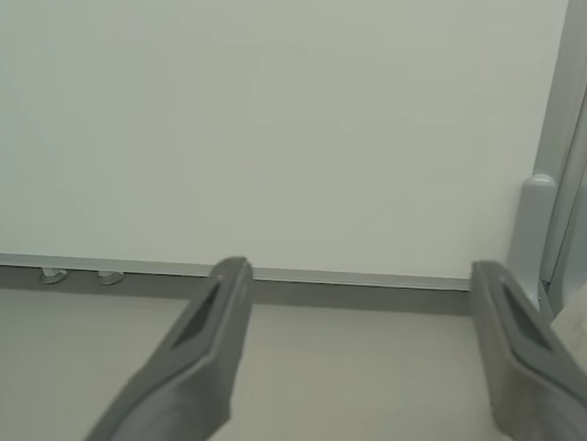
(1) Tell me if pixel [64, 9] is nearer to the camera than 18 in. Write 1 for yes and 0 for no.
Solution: 0
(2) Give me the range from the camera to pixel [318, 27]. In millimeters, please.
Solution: 572
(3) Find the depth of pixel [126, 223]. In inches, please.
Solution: 29.1
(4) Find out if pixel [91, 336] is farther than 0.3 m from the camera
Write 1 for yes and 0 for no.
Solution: 1
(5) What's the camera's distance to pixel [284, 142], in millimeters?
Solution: 645
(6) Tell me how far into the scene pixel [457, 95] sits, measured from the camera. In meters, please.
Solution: 0.585
